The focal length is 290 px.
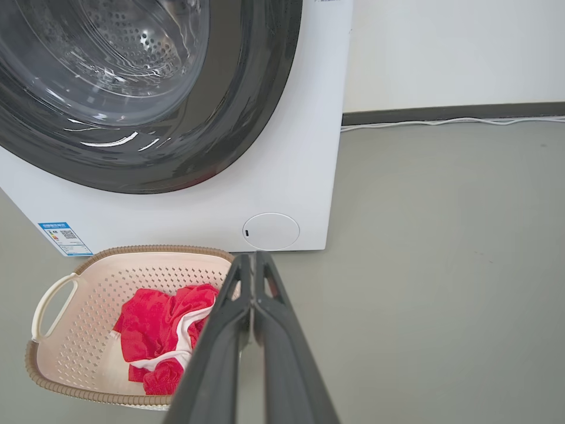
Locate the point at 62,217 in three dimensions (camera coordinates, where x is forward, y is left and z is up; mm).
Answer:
(554, 465, -8)

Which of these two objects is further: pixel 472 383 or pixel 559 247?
pixel 559 247

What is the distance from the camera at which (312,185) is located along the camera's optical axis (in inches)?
21.73

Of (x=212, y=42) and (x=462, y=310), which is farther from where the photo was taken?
(x=462, y=310)

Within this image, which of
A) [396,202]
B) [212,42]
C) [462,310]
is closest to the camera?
[212,42]

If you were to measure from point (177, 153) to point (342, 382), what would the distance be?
17.55 inches

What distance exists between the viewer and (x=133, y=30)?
1.277ft

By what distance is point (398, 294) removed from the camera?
0.568 m

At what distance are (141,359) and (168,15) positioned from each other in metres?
0.509

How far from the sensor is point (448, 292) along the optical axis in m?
0.568

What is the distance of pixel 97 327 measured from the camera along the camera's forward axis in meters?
0.456

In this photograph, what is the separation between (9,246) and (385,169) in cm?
110.5

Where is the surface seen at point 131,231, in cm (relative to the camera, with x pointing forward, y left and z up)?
(59.8, 33.2, -4.2)

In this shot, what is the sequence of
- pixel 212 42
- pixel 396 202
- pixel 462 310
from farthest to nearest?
pixel 396 202 → pixel 462 310 → pixel 212 42

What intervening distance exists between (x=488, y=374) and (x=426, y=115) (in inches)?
34.82

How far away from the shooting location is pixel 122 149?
1.409 ft

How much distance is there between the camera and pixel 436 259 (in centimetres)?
62.9

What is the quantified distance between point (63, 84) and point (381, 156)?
2.666 ft

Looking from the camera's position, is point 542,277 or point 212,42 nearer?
point 212,42

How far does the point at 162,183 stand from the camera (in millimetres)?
465

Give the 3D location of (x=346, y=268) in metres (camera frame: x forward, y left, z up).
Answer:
(0.620, -0.136, -0.119)

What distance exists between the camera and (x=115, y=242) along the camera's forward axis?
2.032 feet

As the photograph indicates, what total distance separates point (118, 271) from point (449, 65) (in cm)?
111.3
